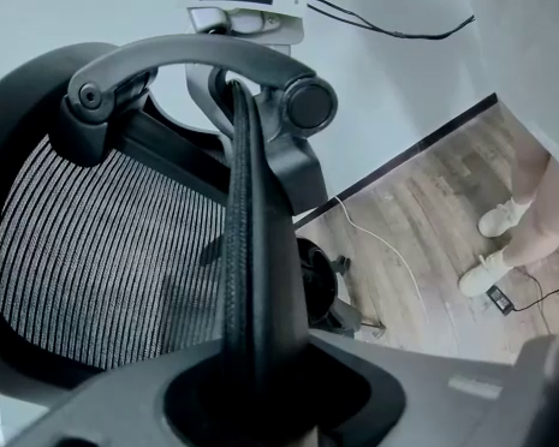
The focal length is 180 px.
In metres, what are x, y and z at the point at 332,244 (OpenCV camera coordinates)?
(0.337, 0.130, 1.128)

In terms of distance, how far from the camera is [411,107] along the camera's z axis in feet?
2.266

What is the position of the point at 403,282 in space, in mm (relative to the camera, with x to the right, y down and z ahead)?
(608, 274, 762)

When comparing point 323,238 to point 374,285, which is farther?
point 323,238

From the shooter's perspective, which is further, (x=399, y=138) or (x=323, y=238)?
(x=323, y=238)

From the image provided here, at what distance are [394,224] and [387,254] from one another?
167 mm

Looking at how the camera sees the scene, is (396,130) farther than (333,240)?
No

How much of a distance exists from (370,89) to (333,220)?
2.506 feet

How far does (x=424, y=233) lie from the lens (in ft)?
2.510

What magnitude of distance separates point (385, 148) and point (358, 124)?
0.231 m

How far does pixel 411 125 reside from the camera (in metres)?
0.766

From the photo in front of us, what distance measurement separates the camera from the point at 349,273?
3.224 ft

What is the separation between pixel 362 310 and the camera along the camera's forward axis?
2.786 feet

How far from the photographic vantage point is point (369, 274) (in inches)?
35.30

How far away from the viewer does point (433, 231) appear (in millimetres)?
739

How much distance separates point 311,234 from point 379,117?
81.7 cm

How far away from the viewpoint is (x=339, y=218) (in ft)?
3.783
